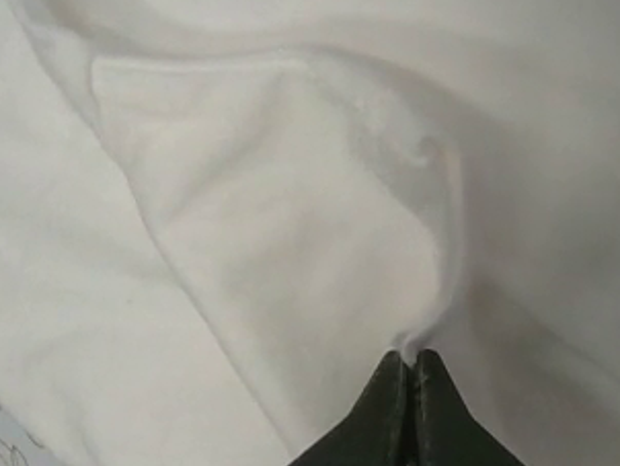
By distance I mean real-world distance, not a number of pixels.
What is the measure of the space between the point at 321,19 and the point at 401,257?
50 millimetres

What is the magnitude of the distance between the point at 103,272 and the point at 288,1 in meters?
0.086

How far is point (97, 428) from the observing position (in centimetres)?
21.8

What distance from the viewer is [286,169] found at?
171mm

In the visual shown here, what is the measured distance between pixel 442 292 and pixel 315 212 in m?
0.032

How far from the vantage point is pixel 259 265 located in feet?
0.584

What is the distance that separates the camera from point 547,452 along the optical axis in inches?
6.29

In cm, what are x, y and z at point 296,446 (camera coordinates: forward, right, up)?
(17.9, -0.3, -4.7)

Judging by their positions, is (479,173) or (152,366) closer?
(479,173)

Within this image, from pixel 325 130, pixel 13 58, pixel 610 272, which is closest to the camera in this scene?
pixel 610 272

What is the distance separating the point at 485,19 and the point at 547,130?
23 millimetres

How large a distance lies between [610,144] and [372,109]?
0.149 ft

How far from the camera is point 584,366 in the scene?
0.150 meters

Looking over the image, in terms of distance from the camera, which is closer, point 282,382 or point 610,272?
point 610,272

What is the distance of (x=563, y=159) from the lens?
14.5 centimetres

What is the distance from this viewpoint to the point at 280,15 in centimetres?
16.7

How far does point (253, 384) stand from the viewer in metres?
0.181

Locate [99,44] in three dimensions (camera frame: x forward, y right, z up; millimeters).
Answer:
(188, -46, 42)

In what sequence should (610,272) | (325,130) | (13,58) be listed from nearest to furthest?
(610,272)
(325,130)
(13,58)

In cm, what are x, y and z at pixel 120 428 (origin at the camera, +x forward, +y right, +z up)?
(21.5, -4.8, -5.1)

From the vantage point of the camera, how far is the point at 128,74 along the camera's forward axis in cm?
18.4
